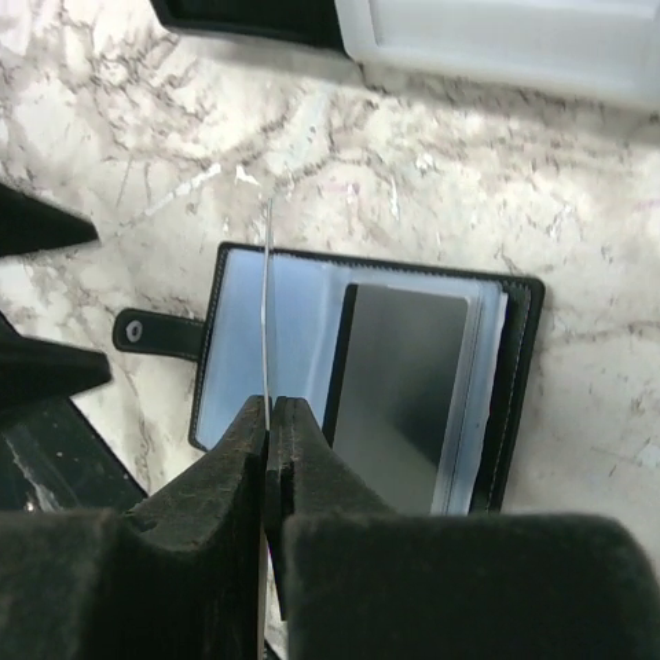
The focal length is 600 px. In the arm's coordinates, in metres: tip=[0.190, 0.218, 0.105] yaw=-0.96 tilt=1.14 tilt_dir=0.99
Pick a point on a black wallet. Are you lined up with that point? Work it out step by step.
Black wallet: at (403, 337)
Where the gripper would land if lowered vertically: (426, 407)
Error right in the picture ≈ -0.007 m
Error up in the picture ≈ 0.026 m
Picture right, in the arm's axes = (cos(yaw), sin(yaw)) = (cos(-0.96), sin(-0.96)) = (0.574, -0.819)
Picture up, in the arm's axes = (-sin(yaw), cos(yaw)) = (0.819, 0.574)
Move = error right × picture right + error up × picture up = -0.007 × (0.574, -0.819) + 0.026 × (0.819, 0.574) = (0.017, 0.021) m
New position = tip + move = (0.190, 0.218) + (0.017, 0.021) = (0.207, 0.239) m
Distance to move = √(0.017² + 0.021²) = 0.027 m
Lined up (within 0.02 m)? 0.027 ≥ 0.02, so no
